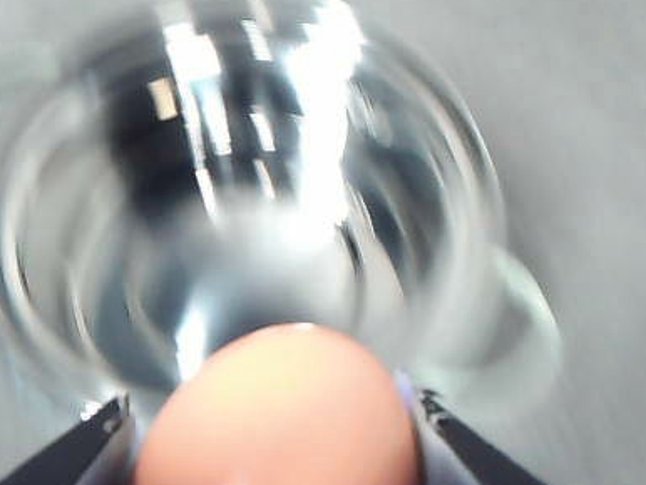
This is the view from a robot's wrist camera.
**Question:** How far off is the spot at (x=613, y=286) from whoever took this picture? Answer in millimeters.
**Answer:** The depth is 476 mm.

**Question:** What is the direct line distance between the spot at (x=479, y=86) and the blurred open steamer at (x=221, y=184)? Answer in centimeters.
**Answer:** Roughly 20.7 cm in a straight line.

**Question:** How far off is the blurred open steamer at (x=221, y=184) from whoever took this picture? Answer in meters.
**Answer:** Estimated at 0.442 m.

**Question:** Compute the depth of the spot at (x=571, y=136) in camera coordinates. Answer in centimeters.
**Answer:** 52.2 cm from the camera.

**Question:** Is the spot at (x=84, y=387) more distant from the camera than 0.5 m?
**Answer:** no

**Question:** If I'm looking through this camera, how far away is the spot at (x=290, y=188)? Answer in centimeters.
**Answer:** Somewhere near 44.3 cm.

